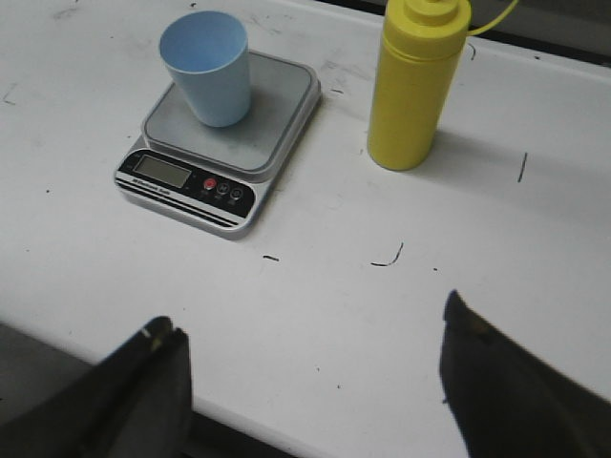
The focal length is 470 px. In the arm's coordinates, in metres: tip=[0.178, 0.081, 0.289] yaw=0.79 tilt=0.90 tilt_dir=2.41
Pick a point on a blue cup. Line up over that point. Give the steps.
Blue cup: at (204, 45)
Where the gripper would land: (337, 451)
Offset right in the image ≈ -0.104 m
Offset up in the image ≈ 0.328 m
Image right, in the arm's axes = (cos(yaw), sin(yaw)) = (cos(0.79), sin(0.79)) = (0.704, 0.710)
Image up, in the arm's axes = (-sin(yaw), cos(yaw)) = (-0.710, 0.704)
Move = offset right × image right + offset up × image up = -0.104 × (0.704, 0.710) + 0.328 × (-0.710, 0.704) = (-0.306, 0.157) m
Target = tip + move = (0.178, 0.081) + (-0.306, 0.157) = (-0.128, 0.238) m
Length of the move = √((-0.306)² + 0.157²) = 0.344 m
Already lined up (within 0.02 m)? 0.344 ≥ 0.02, so no
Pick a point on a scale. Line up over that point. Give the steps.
Scale: at (206, 176)
Where the gripper would land: (337, 451)
Offset right in the image ≈ -0.113 m
Offset up in the image ≈ 0.235 m
Image right, in the arm's axes = (cos(yaw), sin(yaw)) = (cos(0.79), sin(0.79)) = (0.704, 0.710)
Image up, in the arm's axes = (-sin(yaw), cos(yaw)) = (-0.710, 0.704)
Move = offset right × image right + offset up × image up = -0.113 × (0.704, 0.710) + 0.235 × (-0.710, 0.704) = (-0.246, 0.085) m
Target = tip + move = (0.178, 0.081) + (-0.246, 0.085) = (-0.068, 0.166) m
Length of the move = √((-0.246)² + 0.085²) = 0.260 m
Already lined up (within 0.02 m)? 0.260 ≥ 0.02, so no
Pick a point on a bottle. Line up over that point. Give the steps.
Bottle: at (425, 31)
Where the gripper would land: (337, 451)
Offset right in the image ≈ 0.077 m
Offset up in the image ≈ 0.248 m
Image right, in the arm's axes = (cos(yaw), sin(yaw)) = (cos(0.79), sin(0.79)) = (0.704, 0.710)
Image up, in the arm's axes = (-sin(yaw), cos(yaw)) = (-0.710, 0.704)
Move = offset right × image right + offset up × image up = 0.077 × (0.704, 0.710) + 0.248 × (-0.710, 0.704) = (-0.122, 0.229) m
Target = tip + move = (0.178, 0.081) + (-0.122, 0.229) = (0.056, 0.310) m
Length of the move = √((-0.122)² + 0.229²) = 0.259 m
Already lined up (within 0.02 m)? 0.259 ≥ 0.02, so no
